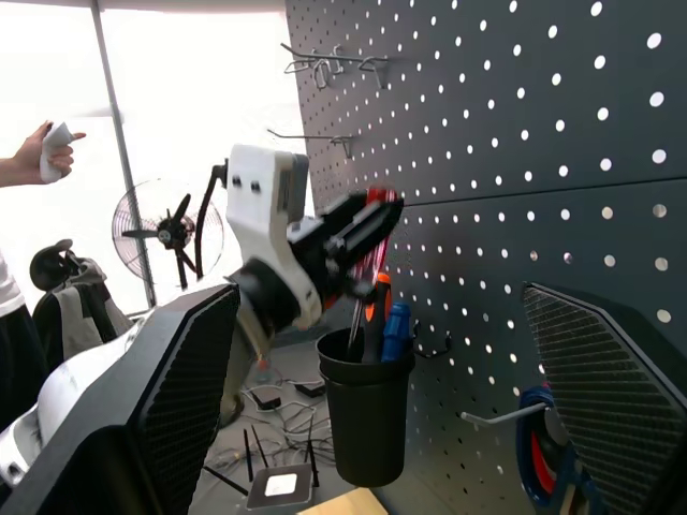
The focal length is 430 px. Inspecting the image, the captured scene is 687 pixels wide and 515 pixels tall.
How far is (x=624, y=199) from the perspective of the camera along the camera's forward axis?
0.622ft

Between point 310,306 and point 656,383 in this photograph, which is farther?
point 310,306

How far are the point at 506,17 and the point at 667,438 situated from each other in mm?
243

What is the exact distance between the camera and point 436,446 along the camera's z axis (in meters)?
0.40

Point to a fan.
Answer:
(172, 231)

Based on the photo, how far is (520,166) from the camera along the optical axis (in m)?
0.24

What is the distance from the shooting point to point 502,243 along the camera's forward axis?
267 mm

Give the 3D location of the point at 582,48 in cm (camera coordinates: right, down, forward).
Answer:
(11.5, -10.0, 19.8)

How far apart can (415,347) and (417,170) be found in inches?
6.45

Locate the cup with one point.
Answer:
(367,420)

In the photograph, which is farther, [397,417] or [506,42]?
[397,417]

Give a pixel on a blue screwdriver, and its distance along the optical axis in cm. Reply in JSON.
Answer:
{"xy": [396, 327], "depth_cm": 34.5}

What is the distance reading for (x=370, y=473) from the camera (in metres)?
0.34

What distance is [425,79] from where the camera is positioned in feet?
1.04

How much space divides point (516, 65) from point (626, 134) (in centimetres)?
7.8

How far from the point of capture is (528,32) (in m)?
0.22

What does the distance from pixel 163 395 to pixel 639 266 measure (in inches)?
8.03

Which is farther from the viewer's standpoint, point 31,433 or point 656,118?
point 31,433

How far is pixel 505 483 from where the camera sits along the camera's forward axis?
1.010 feet

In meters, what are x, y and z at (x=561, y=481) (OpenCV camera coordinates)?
(0.117, 0.117, 0.221)
